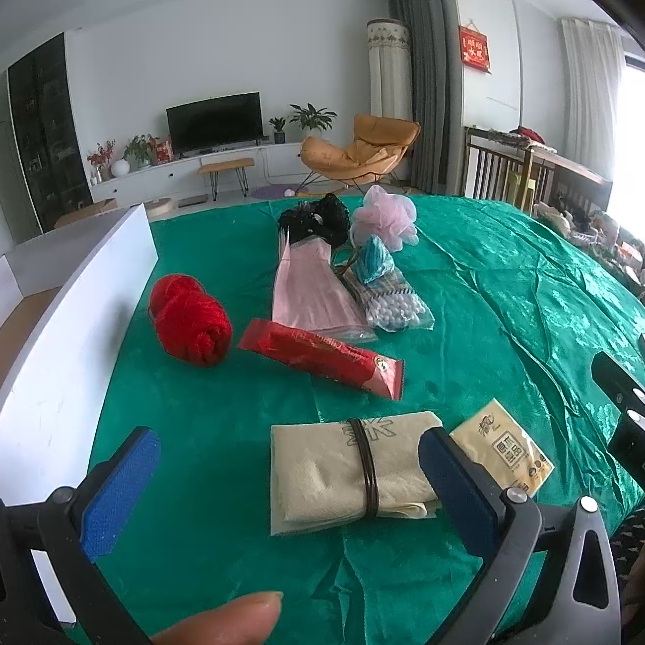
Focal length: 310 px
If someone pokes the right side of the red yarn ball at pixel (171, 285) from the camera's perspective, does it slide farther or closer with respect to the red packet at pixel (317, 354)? farther
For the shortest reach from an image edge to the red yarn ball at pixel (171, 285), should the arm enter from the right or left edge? left
